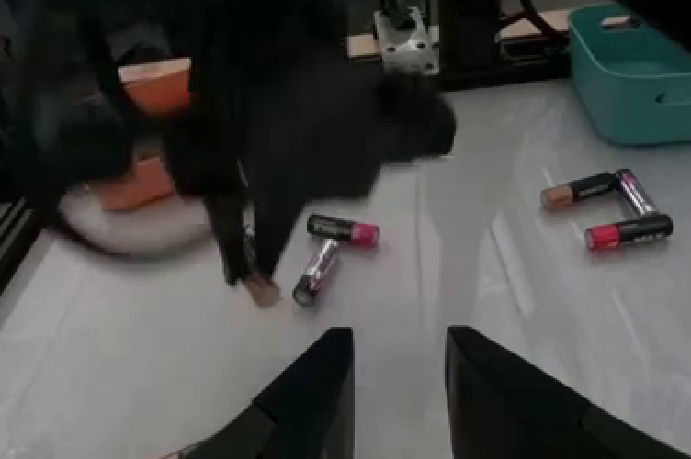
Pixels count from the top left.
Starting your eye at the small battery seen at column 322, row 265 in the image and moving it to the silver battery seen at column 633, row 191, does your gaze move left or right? right
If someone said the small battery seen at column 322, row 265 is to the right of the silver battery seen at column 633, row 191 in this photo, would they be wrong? yes
